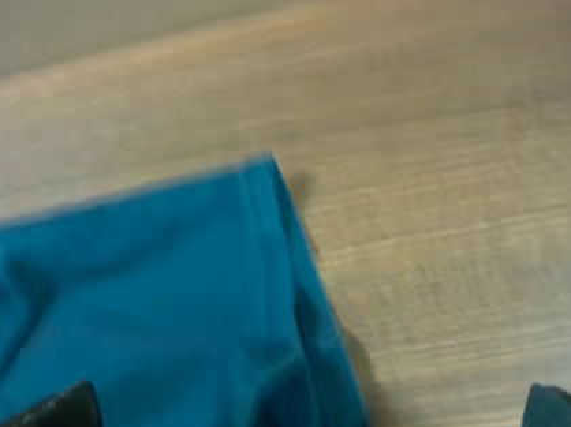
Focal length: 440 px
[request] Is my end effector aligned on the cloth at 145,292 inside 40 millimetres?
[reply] No.
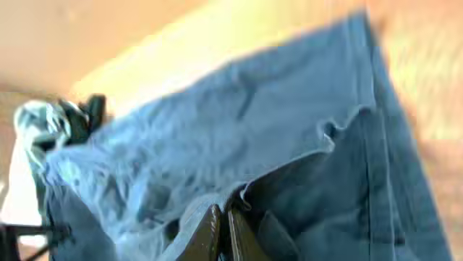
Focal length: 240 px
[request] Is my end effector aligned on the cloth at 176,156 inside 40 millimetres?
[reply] No.
